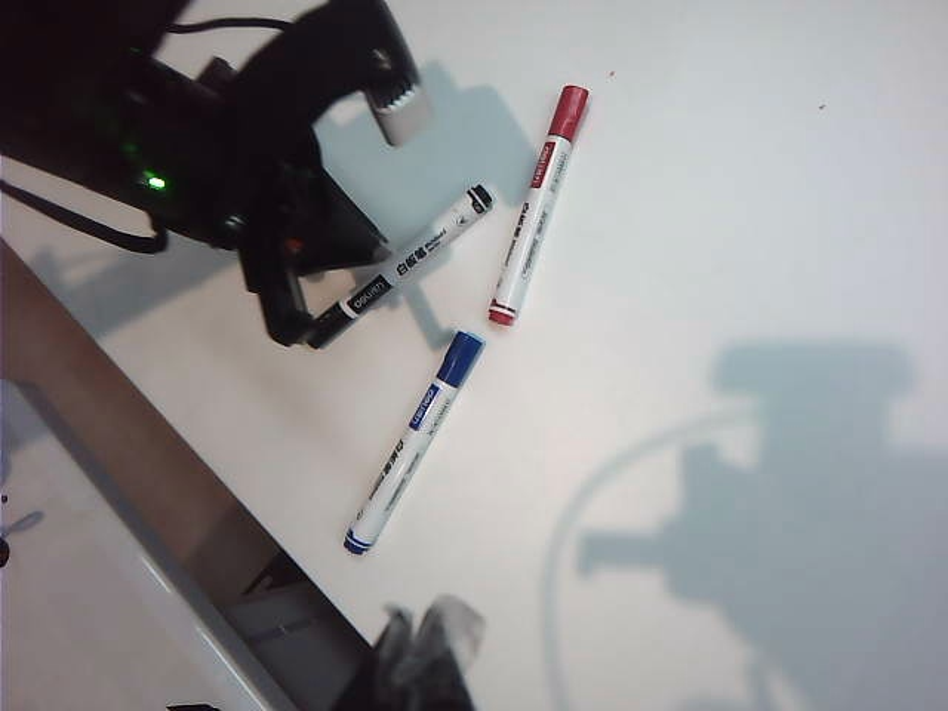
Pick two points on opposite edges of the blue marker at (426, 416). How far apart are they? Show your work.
Actual size: about 14.5 cm
Edges: (353, 551), (472, 335)
Size in the image = sqrt((472 - 353)^2 + (551 - 335)^2) = 247 px
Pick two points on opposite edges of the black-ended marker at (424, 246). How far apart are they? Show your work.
Actual size: about 14.4 cm
Edges: (308, 344), (488, 194)
Size in the image = sqrt((488 - 308)^2 + (344 - 194)^2) = 234 px
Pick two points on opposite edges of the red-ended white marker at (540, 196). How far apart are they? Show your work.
Actual size: about 14.4 cm
Edges: (500, 323), (576, 86)
Size in the image = sqrt((576 - 500)^2 + (323 - 86)^2) = 249 px
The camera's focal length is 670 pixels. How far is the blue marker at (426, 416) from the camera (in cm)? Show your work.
Distance from the camera = focal length * actual size / size in the image = 670 * 14.5 / 247 = 39.3 cm
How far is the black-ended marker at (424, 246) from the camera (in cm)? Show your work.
Distance from the camera = focal length * actual size / size in the image = 670 * 14.4 / 234 = 41.2 cm
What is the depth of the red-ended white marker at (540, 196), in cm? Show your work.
Distance from the camera = focal length * actual size / size in the image = 670 * 14.4 / 249 = 38.7 cm
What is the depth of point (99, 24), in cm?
20.9
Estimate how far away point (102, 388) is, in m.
1.411
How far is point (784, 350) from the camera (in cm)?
36.1
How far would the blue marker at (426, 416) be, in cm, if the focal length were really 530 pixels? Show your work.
Distance from the camera = focal length * actual size / size in the image = 530 * 14.5 / 247 = 31.1 cm
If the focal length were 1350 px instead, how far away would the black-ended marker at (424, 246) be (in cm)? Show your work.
Distance from the camera = focal length * actual size / size in the image = 1350 * 14.4 / 234 = 83.1 cm
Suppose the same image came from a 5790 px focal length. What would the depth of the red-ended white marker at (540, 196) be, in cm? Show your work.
Distance from the camera = focal length * actual size / size in the image = 5790 * 14.4 / 249 = 334.8 cm
